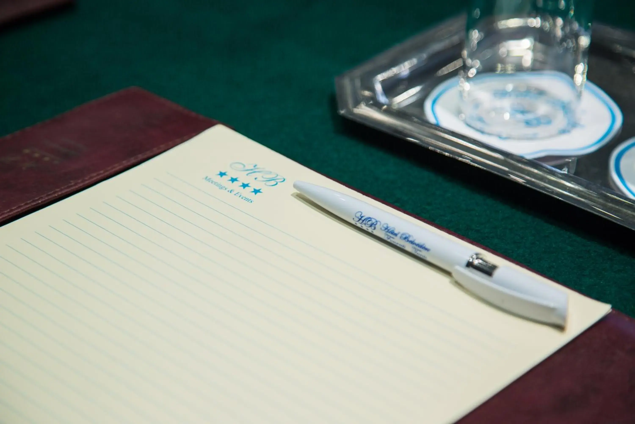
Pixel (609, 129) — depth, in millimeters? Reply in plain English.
From the viewpoint of this photo, pixel (609, 129) is 491 mm away.
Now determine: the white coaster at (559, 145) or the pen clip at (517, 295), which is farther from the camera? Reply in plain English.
Of the white coaster at (559, 145) and the pen clip at (517, 295), the one farther from the camera is the white coaster.
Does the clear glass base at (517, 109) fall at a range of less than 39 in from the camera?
yes
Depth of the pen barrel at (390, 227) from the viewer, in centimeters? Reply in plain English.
From the viewpoint of this photo, the pen barrel at (390, 227) is 40 cm away.
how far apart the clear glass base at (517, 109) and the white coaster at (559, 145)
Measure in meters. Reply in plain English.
From the clear glass base at (517, 109) to the white coaster at (559, 145) it is 0.04 m.
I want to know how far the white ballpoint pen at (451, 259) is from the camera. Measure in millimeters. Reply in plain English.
Measured from the camera, the white ballpoint pen at (451, 259) is 386 mm away.
